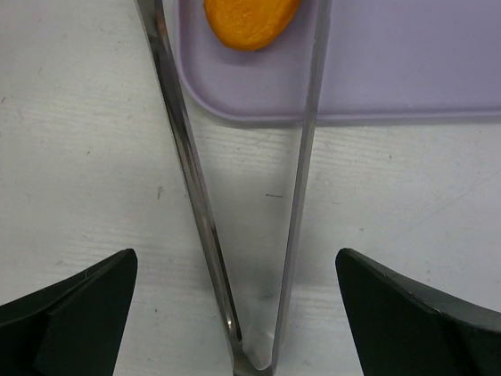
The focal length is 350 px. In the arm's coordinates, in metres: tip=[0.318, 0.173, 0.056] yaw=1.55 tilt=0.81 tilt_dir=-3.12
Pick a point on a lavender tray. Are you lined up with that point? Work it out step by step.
Lavender tray: at (426, 51)
Spot straight below the gripper: (240, 230)
Error right in the image ≈ 0.099 m
Error up in the image ≈ 0.096 m
Image right, in the arm's axes = (cos(yaw), sin(yaw)) = (cos(1.55), sin(1.55)) = (0.021, 1.000)
Image up, in the arm's axes = (-sin(yaw), cos(yaw)) = (-1.000, 0.021)
Move = error right · image right + error up · image up = 0.099 · (0.021, 1.000) + 0.096 · (-1.000, 0.021) = (-0.094, 0.101) m
New position = tip + move = (0.318, 0.173) + (-0.094, 0.101) = (0.224, 0.274) m
Distance to move = √((-0.094)² + 0.101²) = 0.138 m
Lined up (within 0.02 m)? 0.138 ≥ 0.02, so no
